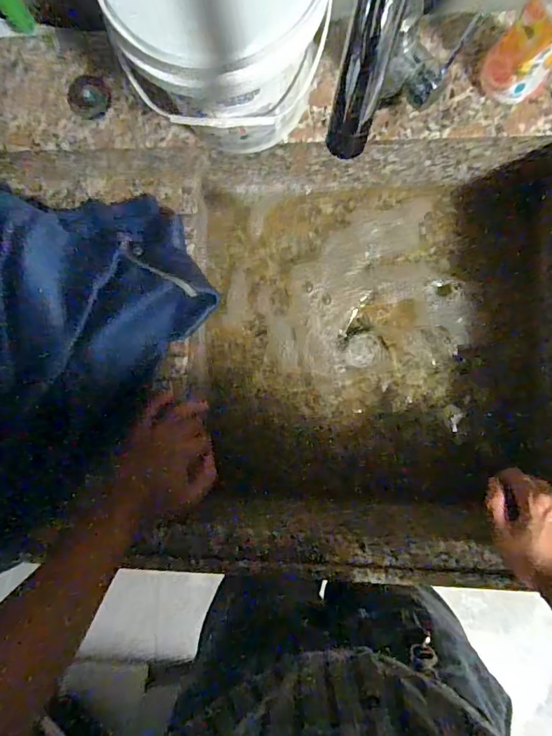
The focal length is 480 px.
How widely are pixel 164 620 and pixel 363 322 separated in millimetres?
1126

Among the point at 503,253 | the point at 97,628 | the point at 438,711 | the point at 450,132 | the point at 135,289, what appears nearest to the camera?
the point at 438,711

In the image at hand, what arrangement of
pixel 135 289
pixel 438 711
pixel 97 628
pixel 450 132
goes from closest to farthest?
pixel 438 711 < pixel 450 132 < pixel 135 289 < pixel 97 628

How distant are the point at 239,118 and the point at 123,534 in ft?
1.427

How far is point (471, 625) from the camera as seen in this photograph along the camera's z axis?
138.0 cm

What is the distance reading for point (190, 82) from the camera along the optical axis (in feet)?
1.235

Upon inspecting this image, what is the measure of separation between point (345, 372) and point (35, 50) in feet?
1.784

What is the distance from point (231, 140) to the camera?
0.493m

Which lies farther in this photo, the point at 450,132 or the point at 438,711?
the point at 450,132

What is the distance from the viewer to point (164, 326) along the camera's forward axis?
57.7cm

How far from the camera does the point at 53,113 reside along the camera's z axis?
0.549m

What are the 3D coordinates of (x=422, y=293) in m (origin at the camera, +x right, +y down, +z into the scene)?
(0.212, -0.108, 0.699)

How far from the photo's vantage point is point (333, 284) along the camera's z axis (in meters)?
0.691

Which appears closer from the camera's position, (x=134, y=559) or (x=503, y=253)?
(x=134, y=559)

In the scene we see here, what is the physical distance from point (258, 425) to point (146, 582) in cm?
91.4

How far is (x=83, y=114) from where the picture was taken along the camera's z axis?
545mm

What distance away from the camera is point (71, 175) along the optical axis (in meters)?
0.665

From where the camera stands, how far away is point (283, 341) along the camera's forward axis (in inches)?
28.09

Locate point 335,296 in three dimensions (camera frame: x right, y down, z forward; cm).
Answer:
(8.6, -10.3, 69.4)

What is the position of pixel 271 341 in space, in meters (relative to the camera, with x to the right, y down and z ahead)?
(-0.007, -0.040, 0.719)

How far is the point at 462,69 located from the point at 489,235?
243 mm

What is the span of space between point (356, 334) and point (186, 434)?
28.0cm
